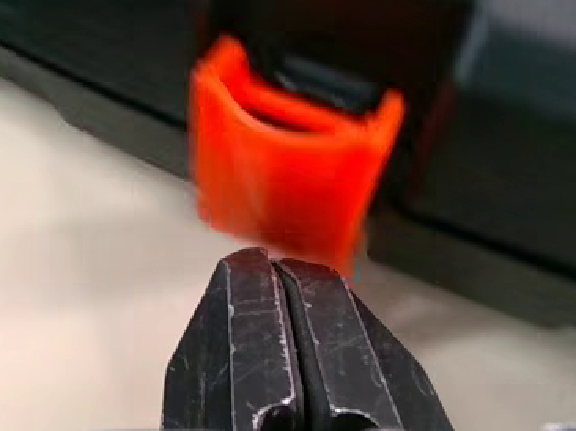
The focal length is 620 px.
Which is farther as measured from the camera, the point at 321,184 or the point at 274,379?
the point at 321,184

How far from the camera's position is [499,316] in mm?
129

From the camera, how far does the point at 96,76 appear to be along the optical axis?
0.394ft

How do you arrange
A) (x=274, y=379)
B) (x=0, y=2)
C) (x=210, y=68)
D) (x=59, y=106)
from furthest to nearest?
(x=59, y=106), (x=0, y=2), (x=210, y=68), (x=274, y=379)

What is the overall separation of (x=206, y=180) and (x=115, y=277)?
1.49 inches

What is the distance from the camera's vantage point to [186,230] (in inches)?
5.34

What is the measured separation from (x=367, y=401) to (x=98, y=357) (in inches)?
2.90

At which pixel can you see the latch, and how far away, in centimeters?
[290, 164], 9.2 centimeters

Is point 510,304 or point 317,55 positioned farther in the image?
point 510,304

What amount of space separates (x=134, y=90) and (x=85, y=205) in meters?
0.034

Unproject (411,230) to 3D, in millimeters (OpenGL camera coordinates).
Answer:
(21, -3, -111)

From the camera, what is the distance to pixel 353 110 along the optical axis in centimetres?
9.6

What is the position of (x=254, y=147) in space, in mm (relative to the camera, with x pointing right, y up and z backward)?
(-5, 10, -91)

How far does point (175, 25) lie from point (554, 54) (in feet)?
0.178

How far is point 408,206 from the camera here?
0.353ft

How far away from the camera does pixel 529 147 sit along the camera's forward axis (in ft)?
0.298

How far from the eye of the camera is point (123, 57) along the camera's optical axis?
0.360 ft

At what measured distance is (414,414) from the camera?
65 millimetres
